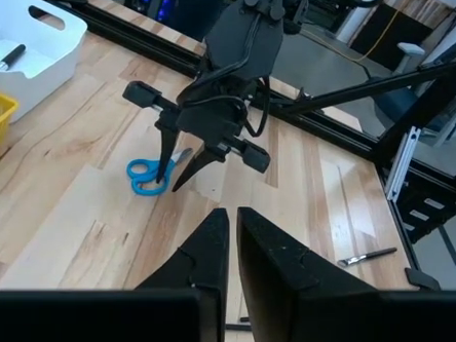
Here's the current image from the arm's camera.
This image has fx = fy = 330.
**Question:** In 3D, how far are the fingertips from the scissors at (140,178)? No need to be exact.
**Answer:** 0.32 metres.

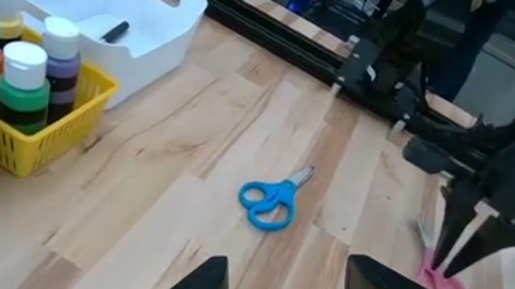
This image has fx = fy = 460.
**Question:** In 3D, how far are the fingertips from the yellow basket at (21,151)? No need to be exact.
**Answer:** 0.29 metres.

